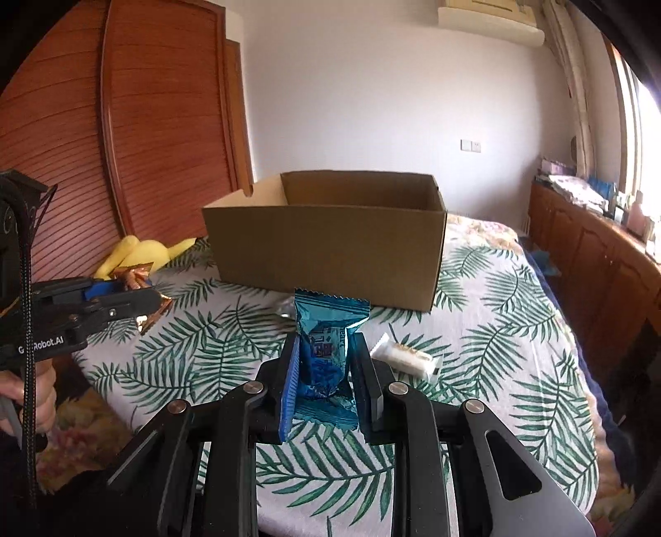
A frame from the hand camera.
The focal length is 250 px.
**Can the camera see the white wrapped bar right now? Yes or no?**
Yes.

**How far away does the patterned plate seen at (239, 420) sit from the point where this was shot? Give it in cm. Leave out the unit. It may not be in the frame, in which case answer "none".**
none

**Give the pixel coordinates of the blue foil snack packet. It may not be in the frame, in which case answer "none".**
(326, 335)

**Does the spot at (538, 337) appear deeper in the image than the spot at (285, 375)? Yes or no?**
Yes.

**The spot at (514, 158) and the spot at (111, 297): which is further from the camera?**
spot at (514, 158)

